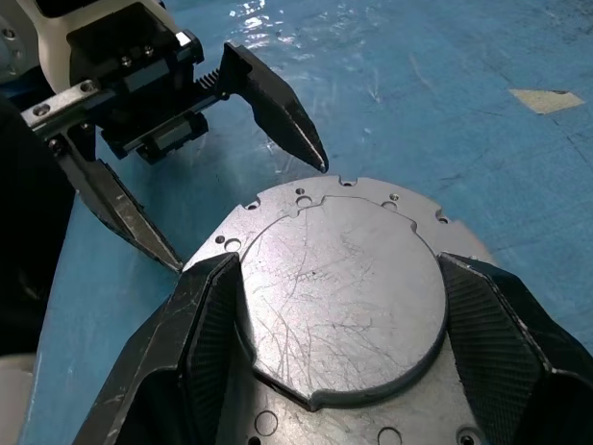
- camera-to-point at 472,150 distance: 19.6 centimeters.
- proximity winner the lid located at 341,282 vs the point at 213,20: The lid located at 341,282.
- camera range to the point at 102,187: 13.4 centimeters.
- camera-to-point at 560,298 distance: 14.2 centimeters.
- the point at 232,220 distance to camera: 11.6 centimeters.
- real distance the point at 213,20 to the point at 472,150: 30.4 centimeters.
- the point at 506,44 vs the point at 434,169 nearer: The point at 434,169.
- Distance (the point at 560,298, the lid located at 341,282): 10.1 centimeters.
